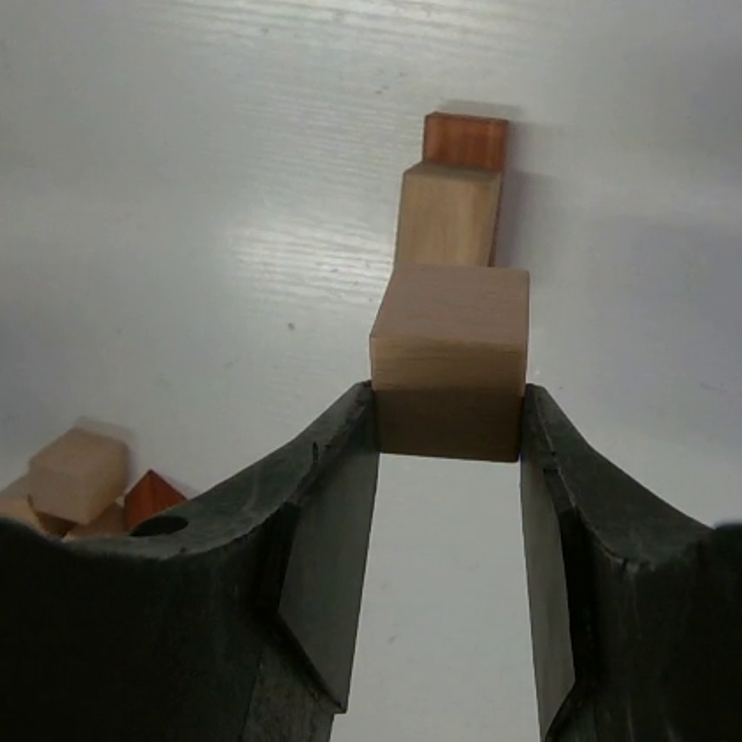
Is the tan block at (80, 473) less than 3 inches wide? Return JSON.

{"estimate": true}

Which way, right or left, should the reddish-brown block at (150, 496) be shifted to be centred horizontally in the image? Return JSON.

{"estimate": "right"}

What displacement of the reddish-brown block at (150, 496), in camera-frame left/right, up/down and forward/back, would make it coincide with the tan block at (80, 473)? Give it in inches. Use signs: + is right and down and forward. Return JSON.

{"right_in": -0.9, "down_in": -0.6, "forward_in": -0.9}

